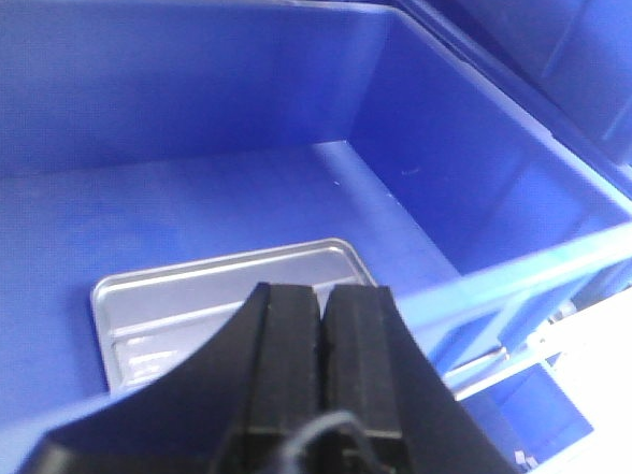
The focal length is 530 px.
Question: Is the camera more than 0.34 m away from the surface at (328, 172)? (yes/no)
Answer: yes

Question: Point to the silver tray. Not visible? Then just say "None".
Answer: (185, 301)

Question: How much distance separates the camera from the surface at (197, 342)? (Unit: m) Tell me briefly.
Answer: About 0.401 m.

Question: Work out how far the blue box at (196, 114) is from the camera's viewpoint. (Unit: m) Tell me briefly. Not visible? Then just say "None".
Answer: Roughly 0.499 m.

